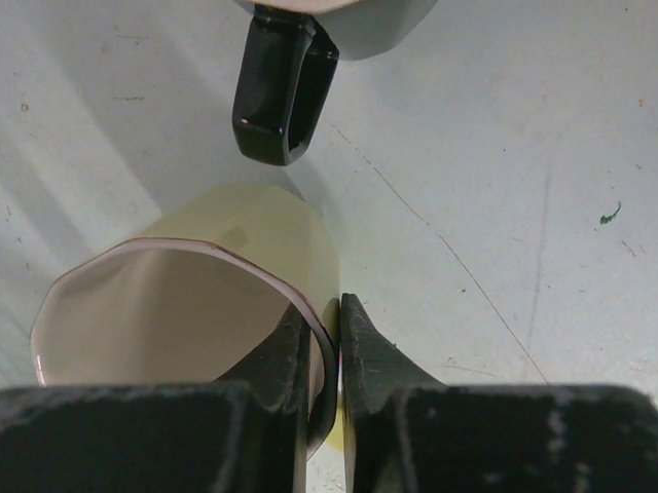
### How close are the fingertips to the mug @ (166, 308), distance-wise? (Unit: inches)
2.2

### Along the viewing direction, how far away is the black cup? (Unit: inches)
4.4

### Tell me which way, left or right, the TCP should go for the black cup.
left

